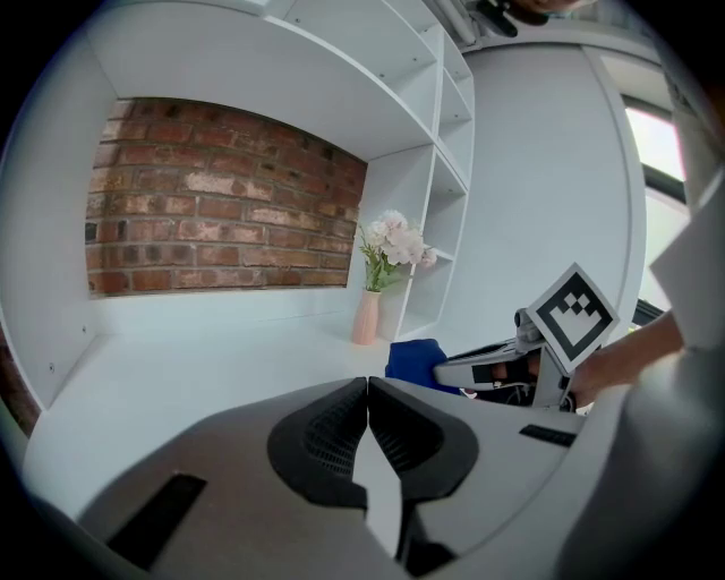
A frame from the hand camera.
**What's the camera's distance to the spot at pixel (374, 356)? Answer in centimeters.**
About 35.6cm

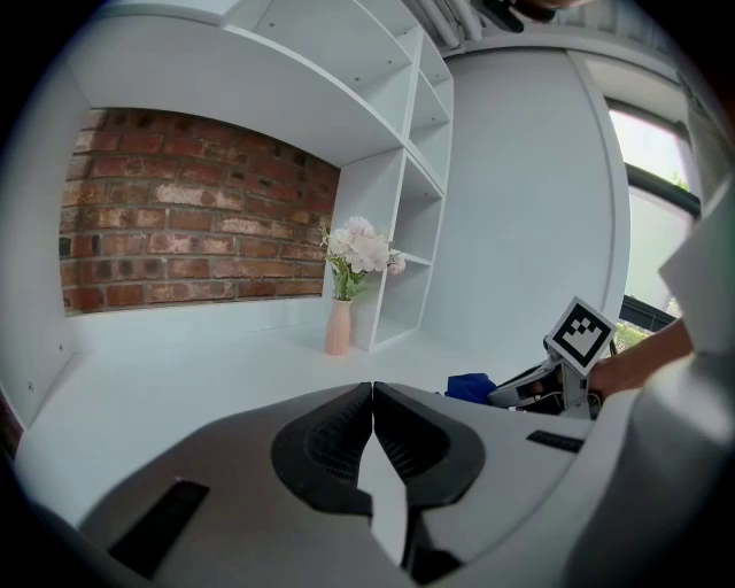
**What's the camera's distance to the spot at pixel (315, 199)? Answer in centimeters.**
About 51.8cm

